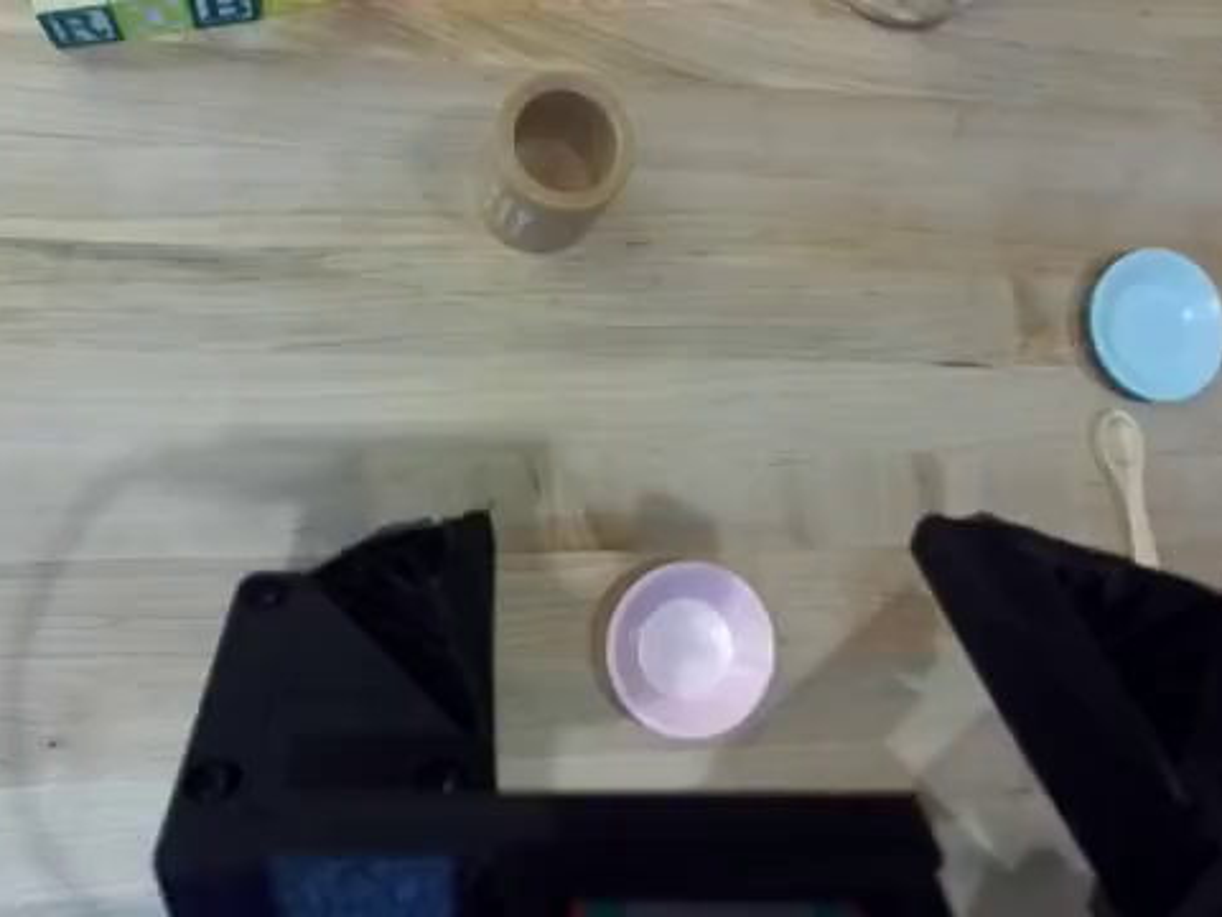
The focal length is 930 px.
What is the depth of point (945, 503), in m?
0.459
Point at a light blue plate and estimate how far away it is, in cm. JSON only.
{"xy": [1159, 324], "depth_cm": 48.1}
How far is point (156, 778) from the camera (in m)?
0.390
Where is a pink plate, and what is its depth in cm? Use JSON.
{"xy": [688, 648], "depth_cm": 42.7}
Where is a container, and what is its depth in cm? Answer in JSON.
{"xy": [561, 159], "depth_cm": 41.9}
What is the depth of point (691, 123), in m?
0.452
